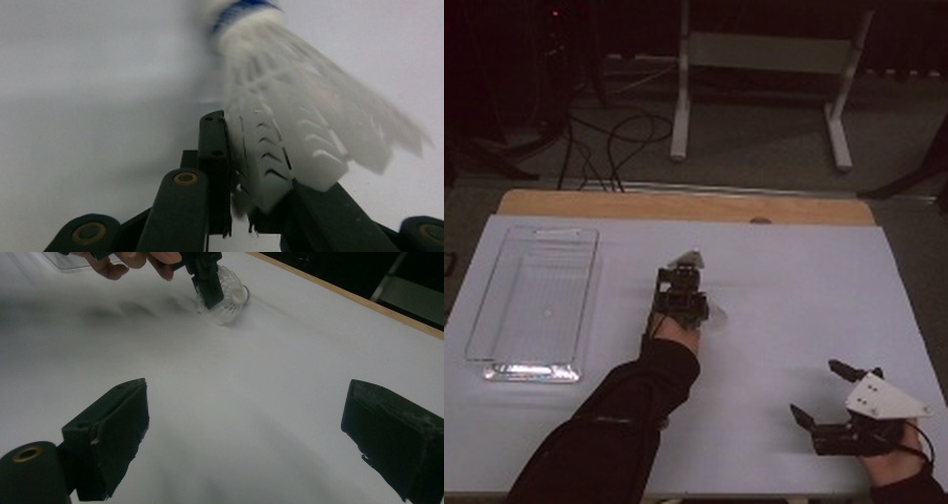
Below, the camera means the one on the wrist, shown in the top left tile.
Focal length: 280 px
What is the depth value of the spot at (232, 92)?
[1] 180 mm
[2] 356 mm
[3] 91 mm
3
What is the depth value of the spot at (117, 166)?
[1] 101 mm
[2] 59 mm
1
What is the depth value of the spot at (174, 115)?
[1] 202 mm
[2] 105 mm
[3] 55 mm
2
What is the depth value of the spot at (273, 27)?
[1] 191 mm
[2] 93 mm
2
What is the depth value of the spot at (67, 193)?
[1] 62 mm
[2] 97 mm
2
